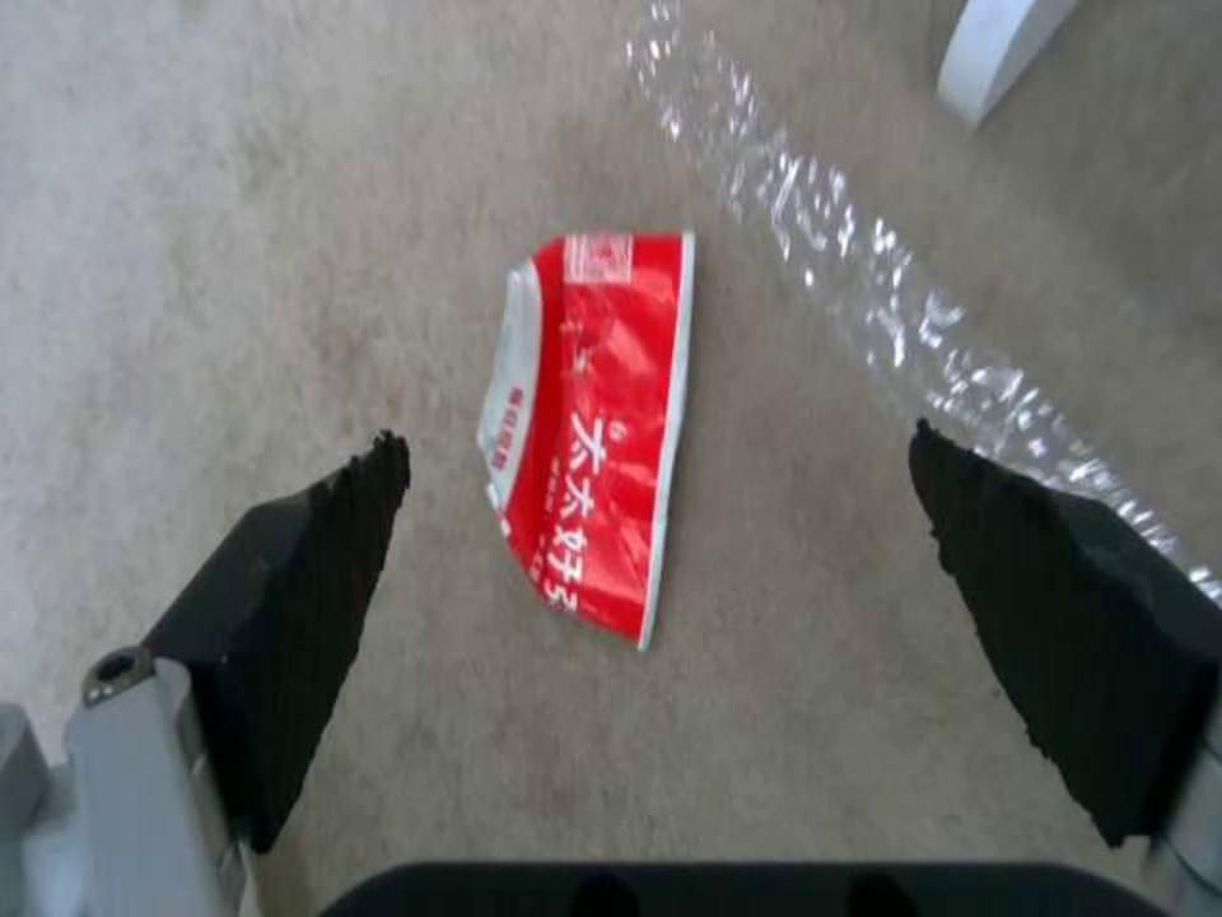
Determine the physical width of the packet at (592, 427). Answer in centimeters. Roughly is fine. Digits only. 9
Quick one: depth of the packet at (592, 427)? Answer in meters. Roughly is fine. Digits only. 0.32
